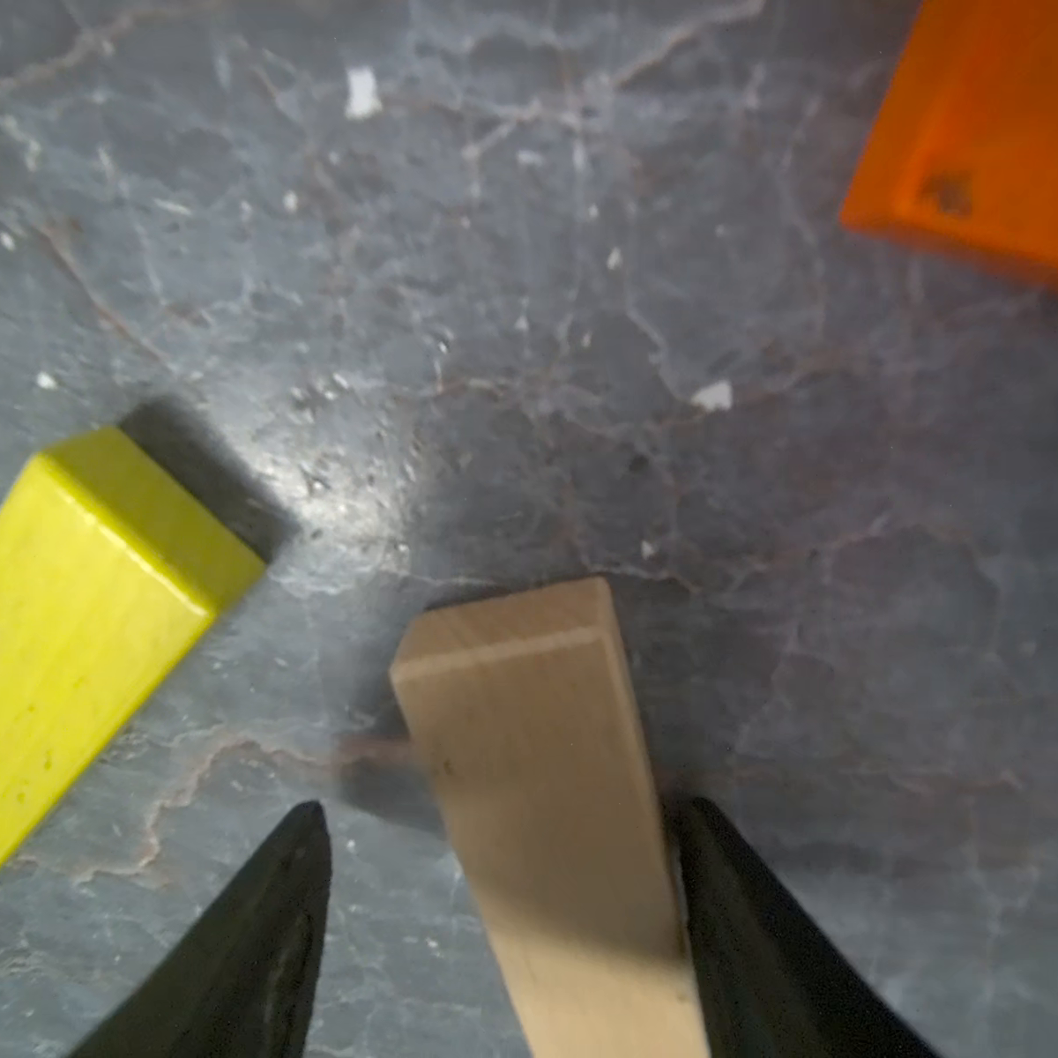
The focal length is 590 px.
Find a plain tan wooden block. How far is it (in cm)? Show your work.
Location: (512, 685)
Opposite edges: (461, 859), (659, 813)
Apparent size = sqrt((659 - 461)^2 + (859 - 813)^2) = 203 px
True size ≈ 2.8 cm
Distance = focal length * true size / apparent size = 590 * 2.8 / 203 = 8.1 cm
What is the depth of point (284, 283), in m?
0.08
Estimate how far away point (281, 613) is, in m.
0.10
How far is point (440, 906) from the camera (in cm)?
11.7
